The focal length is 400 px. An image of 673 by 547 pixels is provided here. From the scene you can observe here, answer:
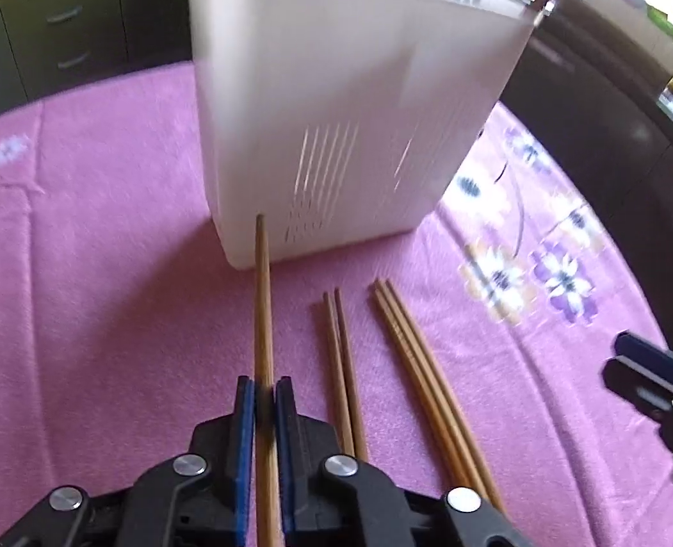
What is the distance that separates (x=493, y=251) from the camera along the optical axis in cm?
27.0

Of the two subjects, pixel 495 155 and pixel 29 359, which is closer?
pixel 29 359

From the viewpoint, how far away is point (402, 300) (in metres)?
0.228

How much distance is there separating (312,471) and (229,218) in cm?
12.6

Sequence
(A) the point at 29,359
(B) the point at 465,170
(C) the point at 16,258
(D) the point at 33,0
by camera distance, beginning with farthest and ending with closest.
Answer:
(D) the point at 33,0 > (B) the point at 465,170 > (C) the point at 16,258 > (A) the point at 29,359

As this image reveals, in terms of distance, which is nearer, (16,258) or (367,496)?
(367,496)

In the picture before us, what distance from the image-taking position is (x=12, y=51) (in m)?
0.931

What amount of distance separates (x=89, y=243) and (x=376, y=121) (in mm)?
177

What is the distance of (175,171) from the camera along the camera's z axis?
0.245 meters

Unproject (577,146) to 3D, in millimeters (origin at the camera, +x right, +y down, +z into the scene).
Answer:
(528, -269, 699)

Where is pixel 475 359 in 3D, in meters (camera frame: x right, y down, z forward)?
(0.084, 0.049, 0.220)

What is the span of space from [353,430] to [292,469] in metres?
0.112

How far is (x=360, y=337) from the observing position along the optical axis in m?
0.211

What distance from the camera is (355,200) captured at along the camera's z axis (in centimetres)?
19.9

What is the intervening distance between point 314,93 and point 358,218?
3.80 inches

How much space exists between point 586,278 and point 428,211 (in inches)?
6.51

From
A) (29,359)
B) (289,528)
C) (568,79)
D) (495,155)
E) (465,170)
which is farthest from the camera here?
(568,79)

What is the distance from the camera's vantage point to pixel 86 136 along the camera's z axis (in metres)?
0.250

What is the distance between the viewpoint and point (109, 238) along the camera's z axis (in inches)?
8.15

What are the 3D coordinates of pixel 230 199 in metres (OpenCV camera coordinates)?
(-0.045, -0.032, 0.164)

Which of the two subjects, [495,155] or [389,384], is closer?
[389,384]

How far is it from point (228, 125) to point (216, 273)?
0.333ft

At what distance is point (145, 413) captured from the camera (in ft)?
0.532
